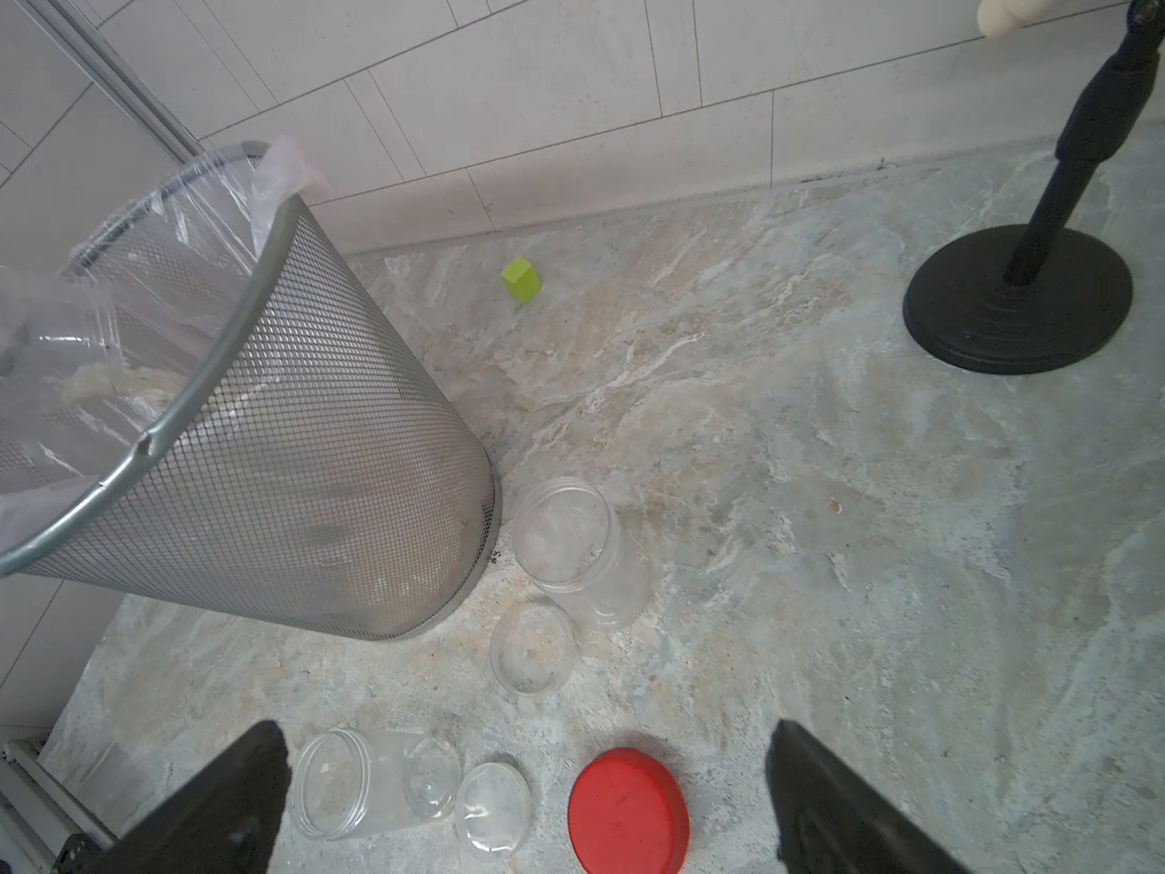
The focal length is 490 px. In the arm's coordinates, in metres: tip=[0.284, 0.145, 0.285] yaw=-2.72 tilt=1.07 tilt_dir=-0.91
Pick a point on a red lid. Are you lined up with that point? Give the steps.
Red lid: pixel (629, 821)
Where the gripper would land, going straight down: (697, 779)
Gap right in the picture ≈ -0.039 m
Gap up in the picture ≈ -0.020 m
Picture right, in the arm's axes = (cos(yaw), sin(yaw)) = (cos(-2.72), sin(-2.72)) = (-0.912, -0.409)
Picture up, in the arm's axes = (-sin(yaw), cos(yaw)) = (0.409, -0.912)
Move = gap right · picture right + gap up · picture up = -0.039 · (-0.912, -0.409) + (-0.020) · (0.409, -0.912) = (0.027, 0.034) m
Target = tip + move = (0.284, 0.145) + (0.027, 0.034) = (0.311, 0.179) m
Length of the move = √(0.027² + 0.034²) = 0.043 m
Lined up (within 0.02 m)? 0.043 ≥ 0.02, so no
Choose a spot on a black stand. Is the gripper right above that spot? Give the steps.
Black stand: pixel (1017, 301)
Where the gripper would land, going straight down: (697, 779)
Gap right in the picture ≈ 0.258 m
Gap up in the picture ≈ 0.256 m
Picture right, in the arm's axes = (cos(yaw), sin(yaw)) = (cos(-2.72), sin(-2.72)) = (-0.912, -0.409)
Picture up, in the arm's axes = (-sin(yaw), cos(yaw)) = (0.409, -0.912)
Move = gap right · picture right + gap up · picture up = 0.258 · (-0.912, -0.409) + 0.256 · (0.409, -0.912) = (-0.131, -0.339) m
Target = tip + move = (0.284, 0.145) + (-0.131, -0.339) = (0.153, -0.194) m
Length of the move = √((-0.131)² + (-0.339)²) = 0.363 m
Lined up (within 0.02 m)? 0.363 ≥ 0.02, so no
